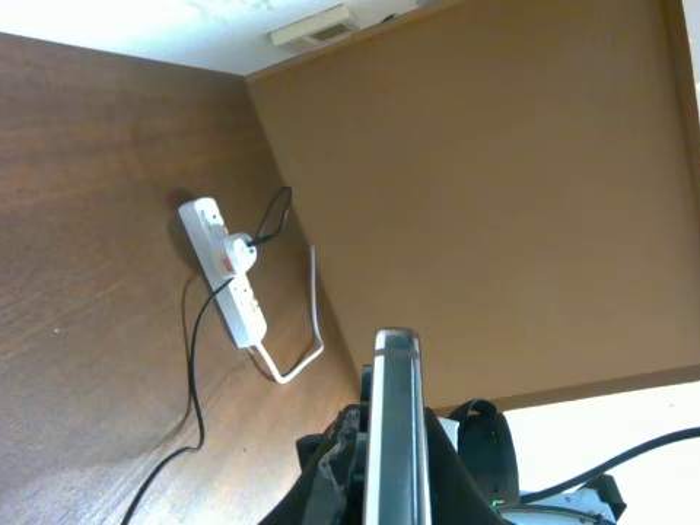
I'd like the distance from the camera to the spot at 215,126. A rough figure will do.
The spot at 215,126 sits about 78 centimeters away.
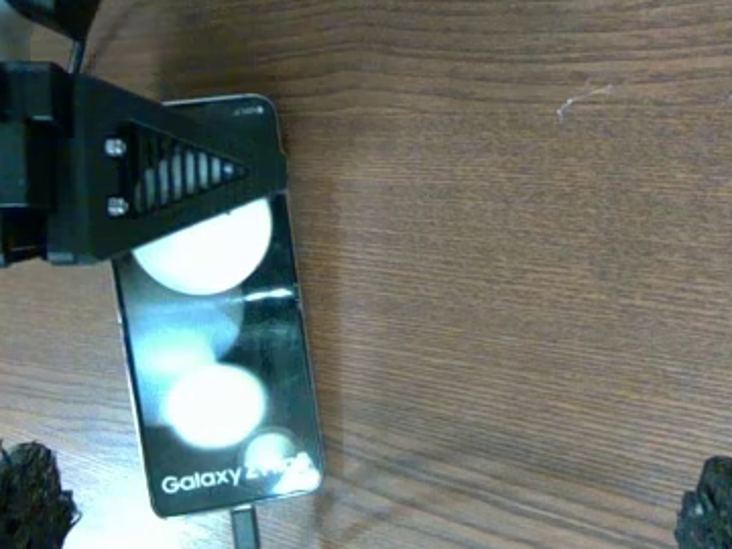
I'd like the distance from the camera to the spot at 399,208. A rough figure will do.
The spot at 399,208 sits about 26 centimeters away.
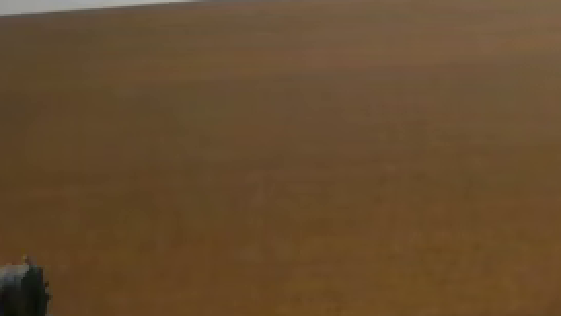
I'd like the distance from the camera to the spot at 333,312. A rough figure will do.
The spot at 333,312 sits about 31 centimeters away.
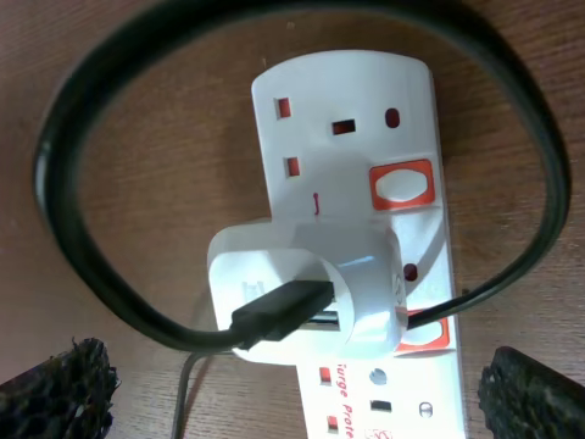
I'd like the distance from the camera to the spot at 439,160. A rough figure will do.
The spot at 439,160 sits about 14 centimeters away.
